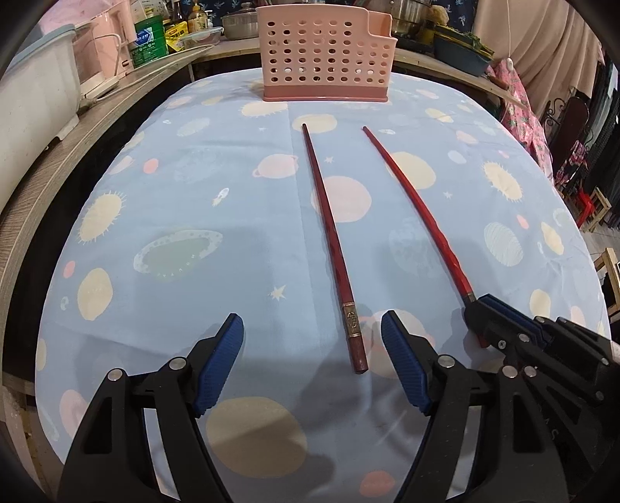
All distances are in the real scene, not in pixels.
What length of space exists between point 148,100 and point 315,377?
0.477 metres

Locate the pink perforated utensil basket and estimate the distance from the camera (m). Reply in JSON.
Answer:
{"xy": [326, 53], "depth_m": 0.226}

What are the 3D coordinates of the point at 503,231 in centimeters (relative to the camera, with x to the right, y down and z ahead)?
(17.8, -1.8, 16.7)

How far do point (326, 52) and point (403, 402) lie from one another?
0.358 m

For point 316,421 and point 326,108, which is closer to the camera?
point 316,421

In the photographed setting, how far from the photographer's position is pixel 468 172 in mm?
207

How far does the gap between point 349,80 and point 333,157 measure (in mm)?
162

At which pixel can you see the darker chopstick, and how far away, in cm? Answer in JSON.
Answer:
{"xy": [330, 239], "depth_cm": 15.7}

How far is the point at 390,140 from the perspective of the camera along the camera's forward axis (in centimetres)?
22.7

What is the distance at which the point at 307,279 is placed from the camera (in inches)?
5.63

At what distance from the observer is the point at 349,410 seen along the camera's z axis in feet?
0.338

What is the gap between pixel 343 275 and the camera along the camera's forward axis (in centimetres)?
14.2

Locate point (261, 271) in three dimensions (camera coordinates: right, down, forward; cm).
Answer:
(-3.1, 1.3, 14.6)

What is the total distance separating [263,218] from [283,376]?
107 millimetres

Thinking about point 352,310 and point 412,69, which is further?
point 412,69

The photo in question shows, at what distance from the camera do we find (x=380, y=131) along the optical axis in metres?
0.236

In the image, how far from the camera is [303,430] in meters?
0.097

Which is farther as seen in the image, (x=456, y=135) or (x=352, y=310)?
(x=456, y=135)

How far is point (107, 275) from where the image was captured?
13.8cm
